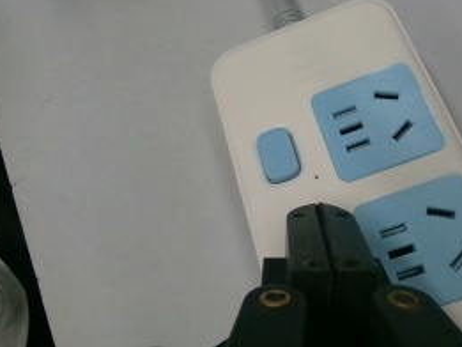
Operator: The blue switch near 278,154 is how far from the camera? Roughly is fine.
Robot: roughly 13 centimetres
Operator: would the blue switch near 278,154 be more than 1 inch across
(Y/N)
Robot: N
